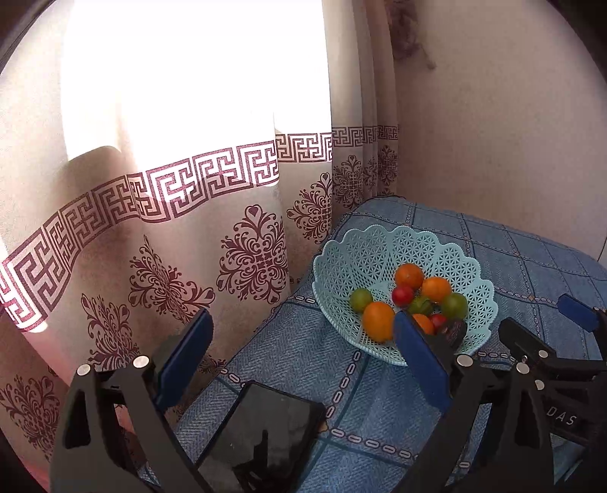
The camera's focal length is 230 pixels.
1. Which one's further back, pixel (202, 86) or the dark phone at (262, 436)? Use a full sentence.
Of pixel (202, 86) and the dark phone at (262, 436), the more remote from the camera is pixel (202, 86).
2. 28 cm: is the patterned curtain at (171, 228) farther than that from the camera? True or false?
false
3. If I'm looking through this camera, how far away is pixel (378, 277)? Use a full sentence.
The camera sees pixel (378, 277) at a depth of 30 cm.
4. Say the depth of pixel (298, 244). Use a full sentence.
Pixel (298, 244) lies at roughly 44 cm from the camera.
